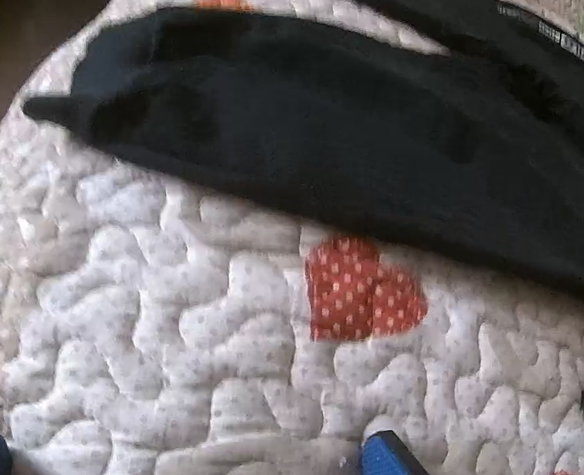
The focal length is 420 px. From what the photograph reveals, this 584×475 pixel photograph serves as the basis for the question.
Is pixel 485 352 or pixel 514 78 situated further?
pixel 514 78

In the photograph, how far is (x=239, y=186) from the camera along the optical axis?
0.459 feet

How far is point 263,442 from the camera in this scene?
10.3 cm

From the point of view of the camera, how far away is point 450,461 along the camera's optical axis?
11.7cm

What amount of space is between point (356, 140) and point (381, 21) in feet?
0.512

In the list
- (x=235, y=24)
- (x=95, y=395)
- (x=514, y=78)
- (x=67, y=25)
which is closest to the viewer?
(x=95, y=395)

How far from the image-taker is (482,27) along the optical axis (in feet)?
0.896

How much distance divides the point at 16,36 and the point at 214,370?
978mm

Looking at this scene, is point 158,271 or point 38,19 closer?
point 158,271

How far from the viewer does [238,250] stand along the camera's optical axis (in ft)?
0.444

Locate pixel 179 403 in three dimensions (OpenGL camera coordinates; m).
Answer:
(-0.029, -0.044, -0.103)

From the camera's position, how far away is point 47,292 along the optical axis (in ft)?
0.376

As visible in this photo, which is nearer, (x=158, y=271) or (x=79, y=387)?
(x=79, y=387)

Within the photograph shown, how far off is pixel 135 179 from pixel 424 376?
0.120 meters

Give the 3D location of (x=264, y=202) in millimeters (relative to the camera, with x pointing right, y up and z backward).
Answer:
(-9, 12, -142)

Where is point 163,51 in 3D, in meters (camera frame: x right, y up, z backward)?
(-0.053, 0.087, -0.174)

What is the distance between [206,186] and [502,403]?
0.427ft

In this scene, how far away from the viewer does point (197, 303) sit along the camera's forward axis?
0.121 meters

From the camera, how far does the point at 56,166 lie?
0.484ft

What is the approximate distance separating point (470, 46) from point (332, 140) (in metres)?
0.185

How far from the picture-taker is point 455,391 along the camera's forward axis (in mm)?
130

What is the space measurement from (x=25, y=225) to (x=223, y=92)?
9.4 centimetres

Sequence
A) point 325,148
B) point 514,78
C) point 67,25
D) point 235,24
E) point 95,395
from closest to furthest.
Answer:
1. point 95,395
2. point 325,148
3. point 235,24
4. point 514,78
5. point 67,25
